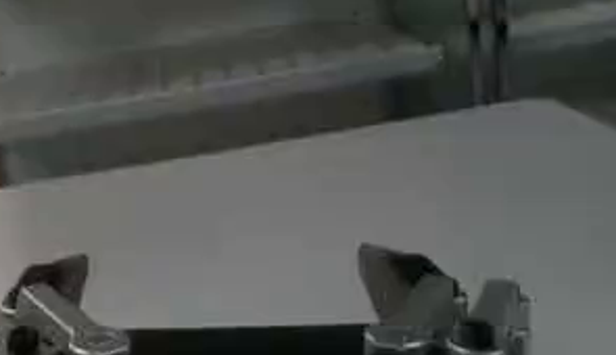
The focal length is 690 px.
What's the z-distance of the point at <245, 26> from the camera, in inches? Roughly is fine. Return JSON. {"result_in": 60}
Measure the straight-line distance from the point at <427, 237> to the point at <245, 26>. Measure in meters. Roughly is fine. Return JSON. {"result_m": 1.15}
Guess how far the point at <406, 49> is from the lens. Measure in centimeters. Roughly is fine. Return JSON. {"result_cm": 126}
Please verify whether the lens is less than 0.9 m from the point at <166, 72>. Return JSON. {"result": false}
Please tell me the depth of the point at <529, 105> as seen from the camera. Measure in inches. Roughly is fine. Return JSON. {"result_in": 27}
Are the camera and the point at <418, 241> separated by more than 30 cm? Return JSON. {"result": true}
